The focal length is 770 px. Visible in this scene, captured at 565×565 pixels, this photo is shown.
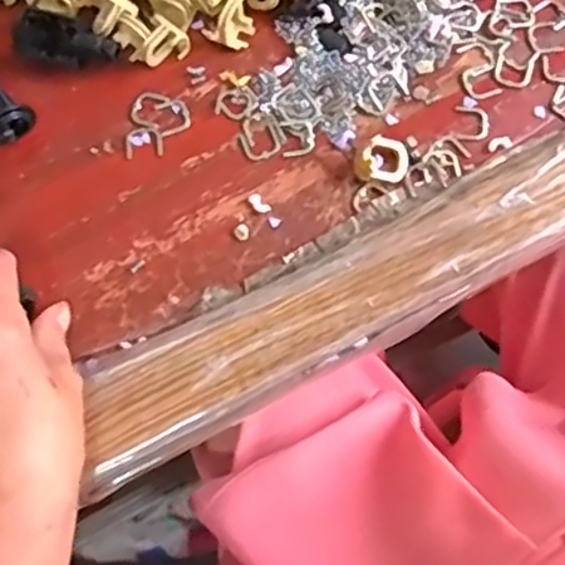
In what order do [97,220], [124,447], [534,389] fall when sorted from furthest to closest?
[534,389]
[97,220]
[124,447]

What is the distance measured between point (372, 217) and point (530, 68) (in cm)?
12.2

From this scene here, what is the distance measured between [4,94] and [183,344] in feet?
0.529

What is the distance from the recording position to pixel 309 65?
1.308 feet

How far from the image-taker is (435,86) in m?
0.398

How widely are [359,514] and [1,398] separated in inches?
7.46

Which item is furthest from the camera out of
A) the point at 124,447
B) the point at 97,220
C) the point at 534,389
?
the point at 534,389

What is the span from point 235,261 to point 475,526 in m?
0.163

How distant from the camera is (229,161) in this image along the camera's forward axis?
1.290ft

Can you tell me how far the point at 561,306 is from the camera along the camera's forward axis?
19.20 inches

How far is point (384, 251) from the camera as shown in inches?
14.33

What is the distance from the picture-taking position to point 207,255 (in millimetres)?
383

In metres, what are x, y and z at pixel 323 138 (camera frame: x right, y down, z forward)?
(0.021, -0.075, 0.393)

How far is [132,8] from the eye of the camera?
393 mm

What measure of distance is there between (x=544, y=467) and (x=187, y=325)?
177 millimetres

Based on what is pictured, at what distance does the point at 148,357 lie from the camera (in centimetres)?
35.5

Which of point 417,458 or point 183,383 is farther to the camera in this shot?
point 417,458

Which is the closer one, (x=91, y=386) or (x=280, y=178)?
(x=91, y=386)

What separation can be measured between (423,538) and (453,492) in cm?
2.5

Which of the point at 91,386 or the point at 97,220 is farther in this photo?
the point at 97,220

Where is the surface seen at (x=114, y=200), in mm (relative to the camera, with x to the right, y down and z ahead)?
(-85, -43, 392)

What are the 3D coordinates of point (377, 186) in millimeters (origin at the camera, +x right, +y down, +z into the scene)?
(49, -50, 387)

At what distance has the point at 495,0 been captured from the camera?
408 mm
